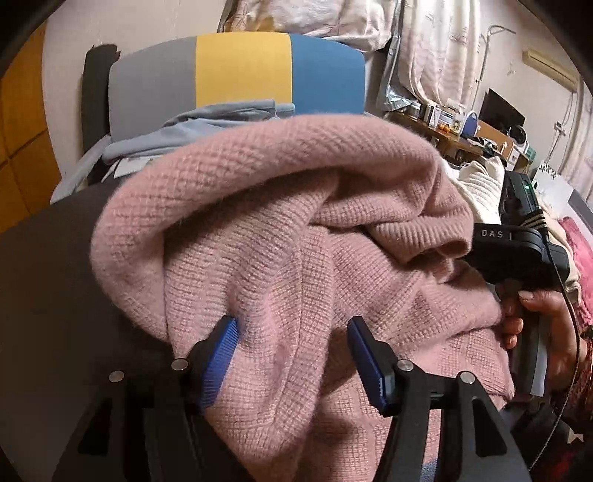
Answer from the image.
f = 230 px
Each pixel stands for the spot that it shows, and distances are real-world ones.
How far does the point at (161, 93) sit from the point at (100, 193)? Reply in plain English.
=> 633 mm
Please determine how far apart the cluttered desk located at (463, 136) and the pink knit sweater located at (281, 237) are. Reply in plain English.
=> The distance is about 1880 mm.
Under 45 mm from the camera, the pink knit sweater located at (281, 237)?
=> No
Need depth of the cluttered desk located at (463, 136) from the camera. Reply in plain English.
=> About 1148 mm from the camera.
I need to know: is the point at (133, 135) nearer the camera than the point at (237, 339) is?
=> No
